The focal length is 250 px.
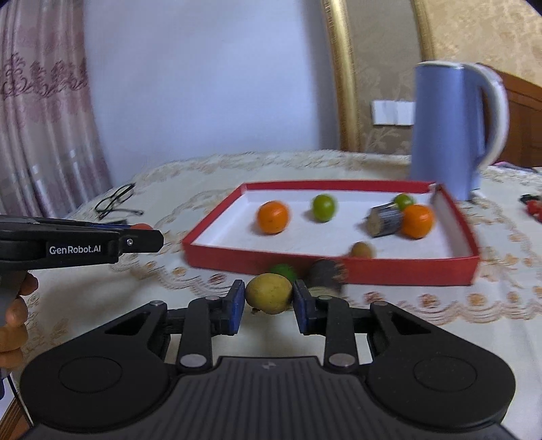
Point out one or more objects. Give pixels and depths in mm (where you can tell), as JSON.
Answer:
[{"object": "yellow-brown round fruit", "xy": [269, 293], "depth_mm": 128}, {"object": "stubby grey-brown cylinder", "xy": [385, 221], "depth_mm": 266}, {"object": "dark fruit", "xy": [327, 271], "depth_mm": 197}, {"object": "small brown fruit", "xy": [362, 249], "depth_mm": 231}, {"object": "green fruit", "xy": [283, 270]}]

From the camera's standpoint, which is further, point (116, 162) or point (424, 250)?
point (116, 162)

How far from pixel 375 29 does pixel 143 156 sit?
118.8 centimetres

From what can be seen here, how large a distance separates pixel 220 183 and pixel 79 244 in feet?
1.502

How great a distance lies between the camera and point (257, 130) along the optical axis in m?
1.001

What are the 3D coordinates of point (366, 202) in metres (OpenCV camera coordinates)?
(0.148, -0.035, 0.360)

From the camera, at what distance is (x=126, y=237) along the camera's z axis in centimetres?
13.2

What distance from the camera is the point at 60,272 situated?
30.2 centimetres

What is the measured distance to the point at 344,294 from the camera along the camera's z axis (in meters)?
0.216

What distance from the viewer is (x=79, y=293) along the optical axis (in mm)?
253

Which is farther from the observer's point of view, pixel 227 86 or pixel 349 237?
pixel 227 86

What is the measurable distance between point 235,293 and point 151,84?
1.223 metres

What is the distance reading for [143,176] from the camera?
75.4 cm

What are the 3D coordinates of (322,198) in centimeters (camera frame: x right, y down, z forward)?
(7.1, -3.5, 32.1)

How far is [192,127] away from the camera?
3.409ft

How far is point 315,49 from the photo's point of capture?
2.623ft

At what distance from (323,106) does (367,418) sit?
1.028 metres

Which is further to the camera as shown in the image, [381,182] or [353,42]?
[353,42]
